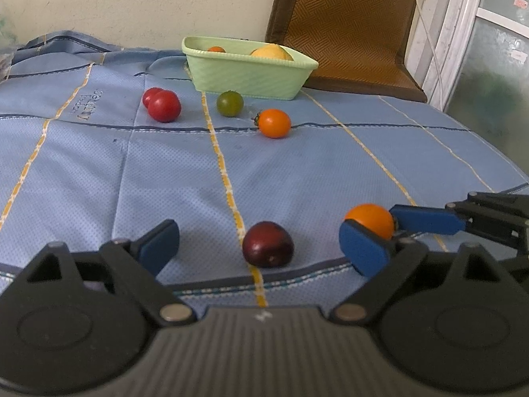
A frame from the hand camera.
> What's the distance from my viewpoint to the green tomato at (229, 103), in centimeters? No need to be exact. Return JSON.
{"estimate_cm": 29}
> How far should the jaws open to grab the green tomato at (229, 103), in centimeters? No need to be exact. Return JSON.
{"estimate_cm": 3}
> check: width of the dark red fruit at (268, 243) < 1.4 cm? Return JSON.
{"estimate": false}
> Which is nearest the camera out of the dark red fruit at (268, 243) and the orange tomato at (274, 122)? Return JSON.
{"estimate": "dark red fruit"}
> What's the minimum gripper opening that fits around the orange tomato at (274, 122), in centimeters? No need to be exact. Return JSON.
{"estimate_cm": 3}
